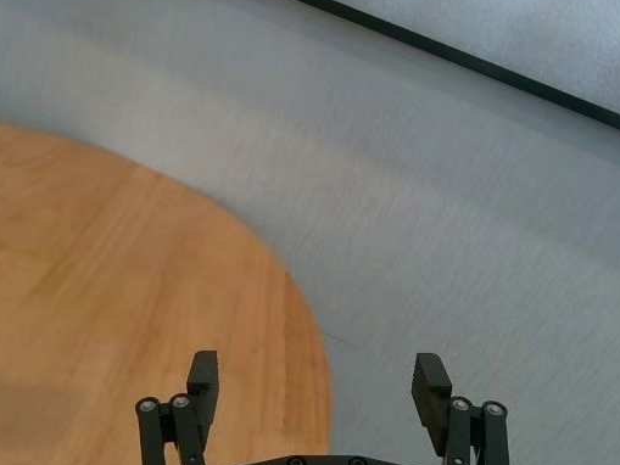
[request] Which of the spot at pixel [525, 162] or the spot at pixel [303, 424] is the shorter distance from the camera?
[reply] The spot at pixel [303, 424].
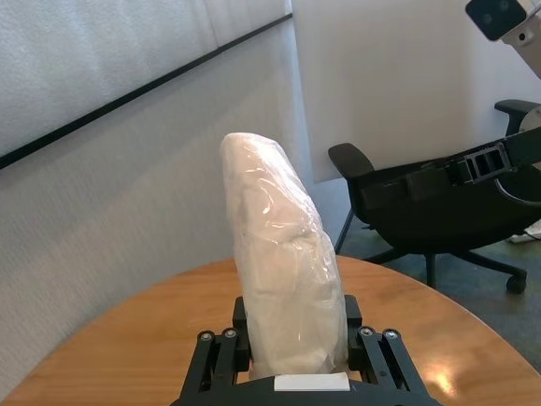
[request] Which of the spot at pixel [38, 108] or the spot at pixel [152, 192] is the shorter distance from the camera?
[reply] The spot at pixel [38, 108].
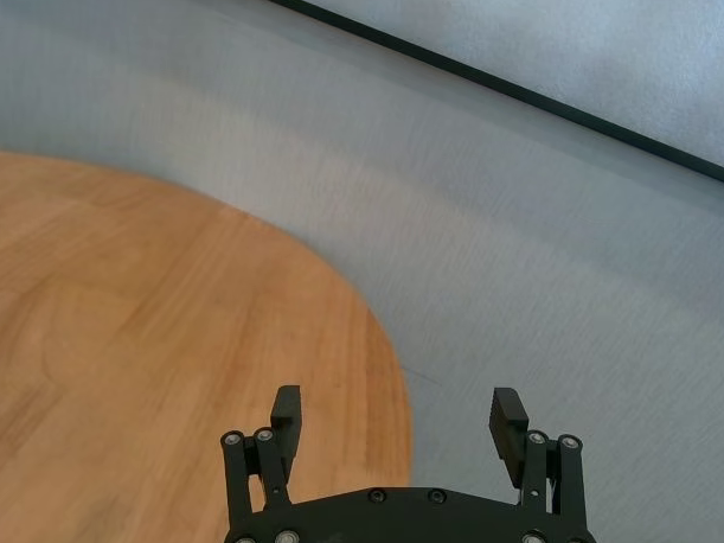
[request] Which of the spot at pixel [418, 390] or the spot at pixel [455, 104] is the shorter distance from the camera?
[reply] The spot at pixel [455, 104].
